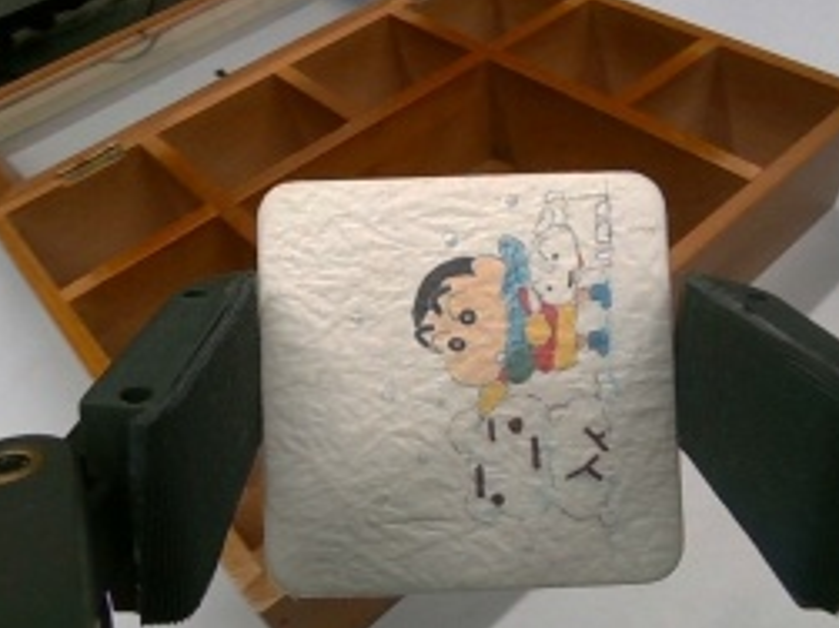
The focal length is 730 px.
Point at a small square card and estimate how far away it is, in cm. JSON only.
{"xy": [466, 295], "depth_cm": 9.4}
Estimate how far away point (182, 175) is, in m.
0.26
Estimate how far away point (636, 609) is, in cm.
19.6
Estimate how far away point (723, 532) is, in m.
0.21
